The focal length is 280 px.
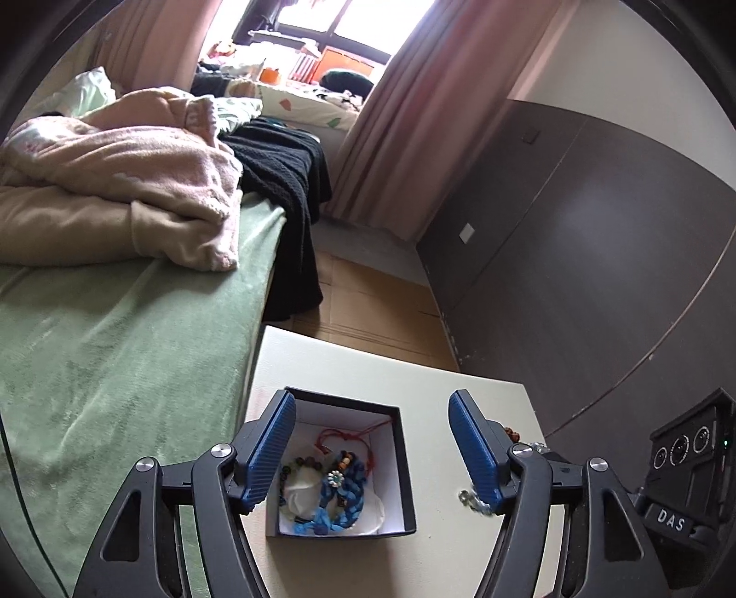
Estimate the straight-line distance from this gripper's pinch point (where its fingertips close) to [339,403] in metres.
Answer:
0.108

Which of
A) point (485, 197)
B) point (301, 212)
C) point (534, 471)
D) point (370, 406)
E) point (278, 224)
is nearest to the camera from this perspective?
point (534, 471)

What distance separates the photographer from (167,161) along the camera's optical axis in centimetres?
27.6

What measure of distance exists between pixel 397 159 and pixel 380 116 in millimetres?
270

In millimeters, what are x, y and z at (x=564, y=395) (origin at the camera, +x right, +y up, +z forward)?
(555, -216, 651)

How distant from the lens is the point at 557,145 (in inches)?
31.55

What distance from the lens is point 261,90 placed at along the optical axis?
1058 mm

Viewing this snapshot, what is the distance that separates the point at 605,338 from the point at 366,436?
713mm

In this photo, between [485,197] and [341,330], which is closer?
[341,330]

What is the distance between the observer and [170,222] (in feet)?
0.896

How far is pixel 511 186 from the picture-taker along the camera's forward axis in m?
1.049

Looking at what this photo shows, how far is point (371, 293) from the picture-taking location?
4.070 ft

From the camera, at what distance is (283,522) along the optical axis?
17.3cm

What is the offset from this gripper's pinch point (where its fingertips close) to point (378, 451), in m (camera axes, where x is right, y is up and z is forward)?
(0.008, -0.088, 0.114)

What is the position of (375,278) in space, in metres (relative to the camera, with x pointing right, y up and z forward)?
(0.025, 0.202, 1.351)

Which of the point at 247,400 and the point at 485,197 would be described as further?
the point at 485,197

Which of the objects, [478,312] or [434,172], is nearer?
[478,312]

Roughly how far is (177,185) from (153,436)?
1.038 ft

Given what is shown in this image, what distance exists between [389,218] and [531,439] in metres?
1.467

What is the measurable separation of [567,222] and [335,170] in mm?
1129

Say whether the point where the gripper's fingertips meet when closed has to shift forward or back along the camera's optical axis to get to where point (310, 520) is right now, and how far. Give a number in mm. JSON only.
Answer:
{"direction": "forward", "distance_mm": 50}

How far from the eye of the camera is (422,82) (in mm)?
1016

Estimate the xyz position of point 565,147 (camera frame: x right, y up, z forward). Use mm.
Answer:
(769, 681, 765)

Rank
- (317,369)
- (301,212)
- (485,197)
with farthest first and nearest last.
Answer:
(485,197), (301,212), (317,369)

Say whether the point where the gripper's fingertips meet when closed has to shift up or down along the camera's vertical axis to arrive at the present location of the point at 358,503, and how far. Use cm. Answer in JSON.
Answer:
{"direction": "down", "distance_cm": 11.5}

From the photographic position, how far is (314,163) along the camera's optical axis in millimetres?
918

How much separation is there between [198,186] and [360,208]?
1285 mm
